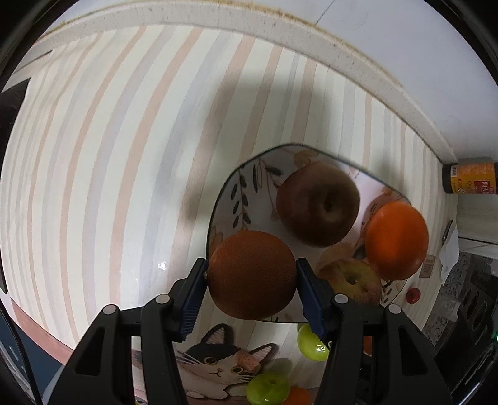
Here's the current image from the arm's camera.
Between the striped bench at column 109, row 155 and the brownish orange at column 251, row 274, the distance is 16.6 centimeters.
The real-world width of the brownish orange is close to 4.7 centimeters.
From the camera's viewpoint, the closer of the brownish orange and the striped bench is the brownish orange.
